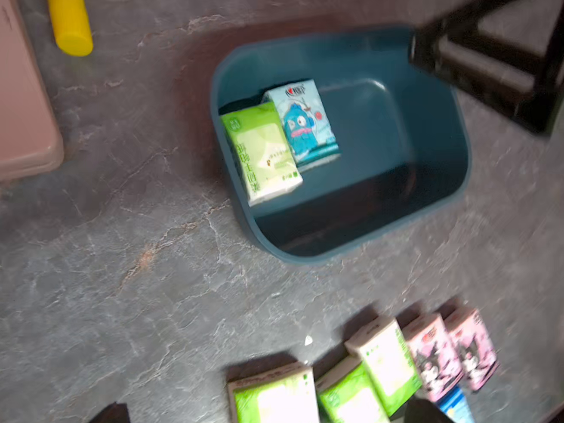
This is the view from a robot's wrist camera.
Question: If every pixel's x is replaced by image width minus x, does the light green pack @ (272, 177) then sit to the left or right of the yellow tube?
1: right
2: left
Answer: 2

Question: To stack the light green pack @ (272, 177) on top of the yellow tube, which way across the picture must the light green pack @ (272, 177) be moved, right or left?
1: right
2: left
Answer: 2

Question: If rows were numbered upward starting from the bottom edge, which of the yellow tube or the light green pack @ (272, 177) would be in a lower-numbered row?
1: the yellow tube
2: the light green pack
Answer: 2

